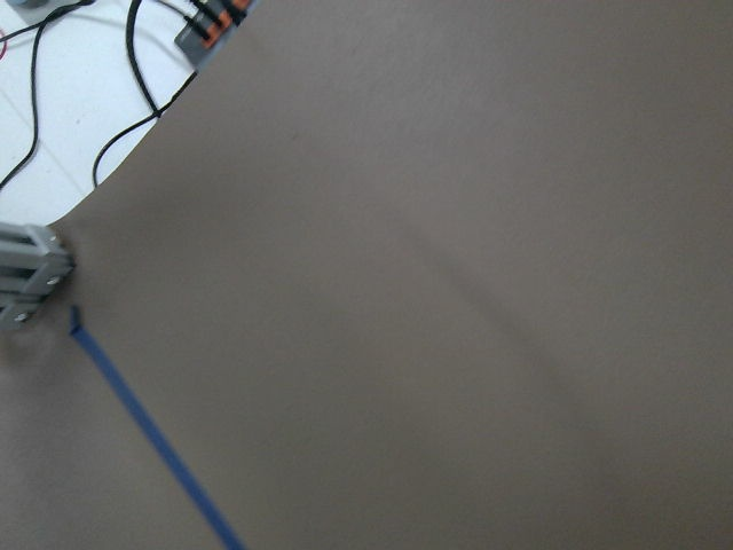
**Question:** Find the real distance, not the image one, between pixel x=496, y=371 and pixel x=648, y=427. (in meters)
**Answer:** 0.08

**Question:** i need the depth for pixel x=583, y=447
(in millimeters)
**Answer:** 260

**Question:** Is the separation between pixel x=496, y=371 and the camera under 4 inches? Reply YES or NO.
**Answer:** NO

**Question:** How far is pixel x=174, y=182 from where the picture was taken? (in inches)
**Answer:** 13

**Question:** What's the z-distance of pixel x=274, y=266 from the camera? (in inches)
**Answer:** 12

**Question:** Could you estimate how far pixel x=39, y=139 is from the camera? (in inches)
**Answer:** 20

